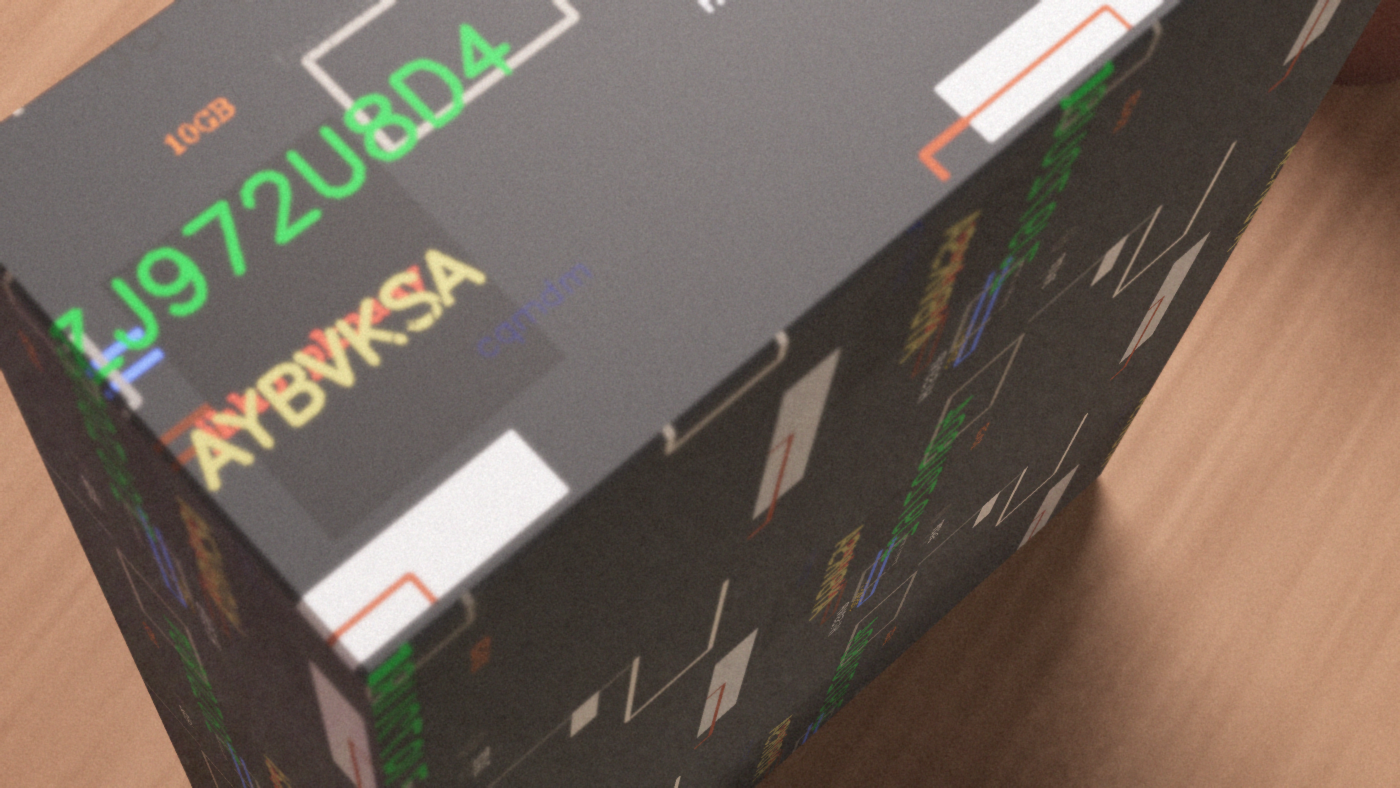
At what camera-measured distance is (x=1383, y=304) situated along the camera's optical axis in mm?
470

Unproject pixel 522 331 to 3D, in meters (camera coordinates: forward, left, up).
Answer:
(0.218, 0.015, 0.005)

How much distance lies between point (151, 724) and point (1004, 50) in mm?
241

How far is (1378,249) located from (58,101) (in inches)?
12.29

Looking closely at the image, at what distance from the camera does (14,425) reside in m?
0.441

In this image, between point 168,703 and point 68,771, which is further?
point 68,771

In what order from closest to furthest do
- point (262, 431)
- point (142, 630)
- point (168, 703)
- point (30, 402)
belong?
1. point (262, 431)
2. point (30, 402)
3. point (142, 630)
4. point (168, 703)

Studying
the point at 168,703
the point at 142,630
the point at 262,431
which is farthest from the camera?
the point at 168,703

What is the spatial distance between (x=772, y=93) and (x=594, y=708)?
81mm

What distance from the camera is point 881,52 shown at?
0.231 meters

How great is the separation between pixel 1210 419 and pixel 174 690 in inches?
8.23

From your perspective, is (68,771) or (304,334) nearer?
(304,334)

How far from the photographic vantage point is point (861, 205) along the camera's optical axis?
22.5cm

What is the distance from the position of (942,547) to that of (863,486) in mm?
84

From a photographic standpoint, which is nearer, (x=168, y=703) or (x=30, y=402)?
(x=30, y=402)

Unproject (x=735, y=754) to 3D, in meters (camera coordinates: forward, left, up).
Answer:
(0.380, -0.005, -0.055)

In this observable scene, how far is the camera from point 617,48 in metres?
0.230

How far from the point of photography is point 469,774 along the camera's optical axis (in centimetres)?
25.6

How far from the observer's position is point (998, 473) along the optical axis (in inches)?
14.29

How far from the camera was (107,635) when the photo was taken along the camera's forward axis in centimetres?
42.7

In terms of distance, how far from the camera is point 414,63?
227 millimetres

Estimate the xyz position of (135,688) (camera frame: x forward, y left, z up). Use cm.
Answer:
(42.4, 9.6, -5.0)
